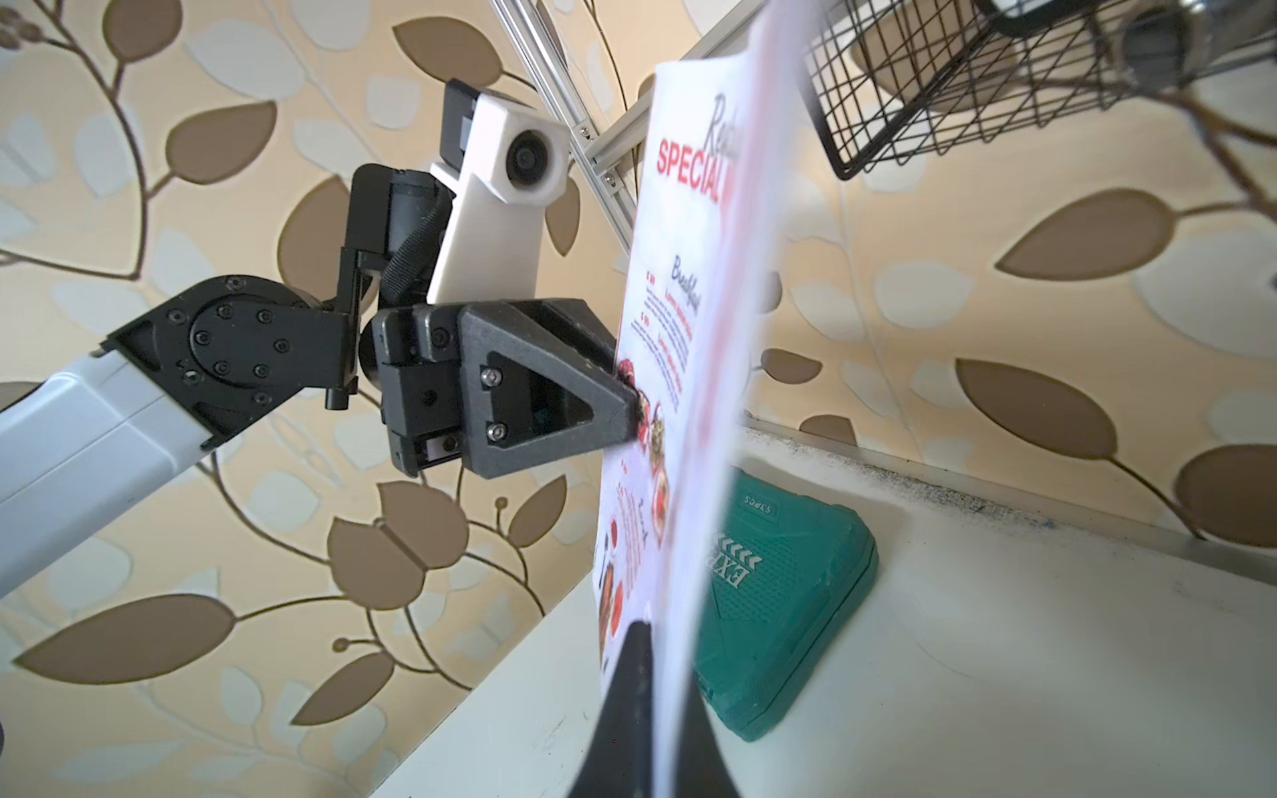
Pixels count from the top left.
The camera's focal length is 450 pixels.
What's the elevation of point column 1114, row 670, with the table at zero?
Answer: 0 millimeters
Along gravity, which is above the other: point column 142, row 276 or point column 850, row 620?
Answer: point column 142, row 276
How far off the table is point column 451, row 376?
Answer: 350 millimeters
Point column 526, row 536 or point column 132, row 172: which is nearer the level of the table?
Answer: point column 526, row 536
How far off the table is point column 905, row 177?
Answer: 271 millimeters
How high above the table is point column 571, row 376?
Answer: 332 millimeters
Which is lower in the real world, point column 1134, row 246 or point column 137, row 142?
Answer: point column 1134, row 246
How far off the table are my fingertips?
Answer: 299 millimeters
